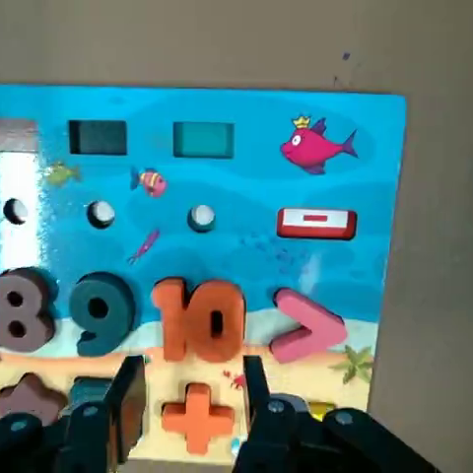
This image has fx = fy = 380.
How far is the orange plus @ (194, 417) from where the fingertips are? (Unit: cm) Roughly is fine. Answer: Approximately 4cm.
